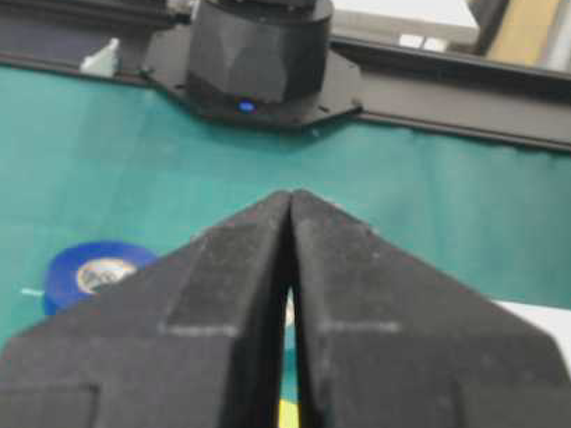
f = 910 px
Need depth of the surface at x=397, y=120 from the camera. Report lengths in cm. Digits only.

84.0

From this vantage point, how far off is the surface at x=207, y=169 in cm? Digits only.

71.9

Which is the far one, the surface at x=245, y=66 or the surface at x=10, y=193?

surface at x=245, y=66

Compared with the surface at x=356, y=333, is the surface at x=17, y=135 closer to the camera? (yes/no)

no

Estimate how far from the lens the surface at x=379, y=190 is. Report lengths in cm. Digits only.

73.9

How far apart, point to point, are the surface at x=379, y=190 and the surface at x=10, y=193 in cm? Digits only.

28.7

